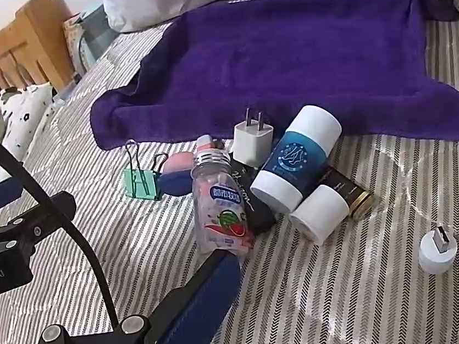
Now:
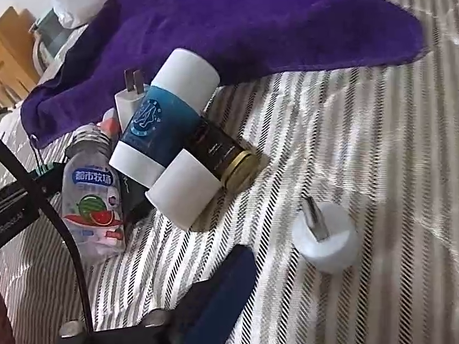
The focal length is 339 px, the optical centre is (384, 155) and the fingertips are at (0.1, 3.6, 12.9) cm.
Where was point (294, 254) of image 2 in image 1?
[408, 263]
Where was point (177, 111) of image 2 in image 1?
[317, 156]
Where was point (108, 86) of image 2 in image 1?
[208, 111]
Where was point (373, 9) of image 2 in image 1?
[455, 101]
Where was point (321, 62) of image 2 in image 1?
[412, 132]
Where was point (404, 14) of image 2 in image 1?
out of view
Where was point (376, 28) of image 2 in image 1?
[454, 115]
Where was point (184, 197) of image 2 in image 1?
[331, 220]
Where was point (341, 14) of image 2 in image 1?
[435, 102]
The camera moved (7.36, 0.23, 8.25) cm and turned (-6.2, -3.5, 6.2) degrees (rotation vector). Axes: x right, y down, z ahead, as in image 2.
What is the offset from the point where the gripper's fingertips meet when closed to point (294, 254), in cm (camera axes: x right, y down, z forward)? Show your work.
In image 1: (408, 263)
Lens distortion: small
With the camera's turn undone = (408, 263) rotated by (6.2, 3.5, -6.2) degrees = (437, 220)
Disparity in x = 437 − 294 = 143 px
Pixels from centre = 437 − 384 = 53 px
Depth = (focal length × move right − pixels from centre × move ahead) ÷ disparity = (339 × 7.36 − 53 × 8.25) ÷ 143 = (2495.04 − 437.25) ÷ 143 = 2057.79 ÷ 143 = 14.4 cm
Right of the camera ≈ -4.1 cm
Down from the camera ≈ 4.4 cm
Offset = (right, down, depth) − fingertips = (-4.1, 4.4, 14.4) − (0.1, 3.6, 12.9) = (-4.2, 0.8, 1.5) cm
Between the fingers? maybe
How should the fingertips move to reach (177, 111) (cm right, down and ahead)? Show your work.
In image 1: (317, 156)
Lens distortion: too large to triangulate
Depth ≈ 15.1 cm
Right of the camera ≈ -10.8 cm
Down from the camera ≈ -2.3 cm
Offset = (right, down, depth) − fingertips = (-10.8, -2.3, 15.1) − (0.1, 3.6, 12.9) = (-10.9, -5.9, 2.2) cm
Between the fingers? no
